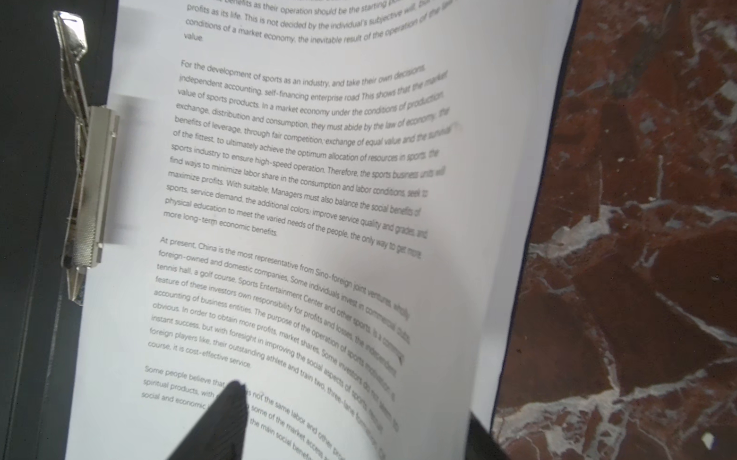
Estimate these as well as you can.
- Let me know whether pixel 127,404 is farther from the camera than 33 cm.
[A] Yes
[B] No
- [B]
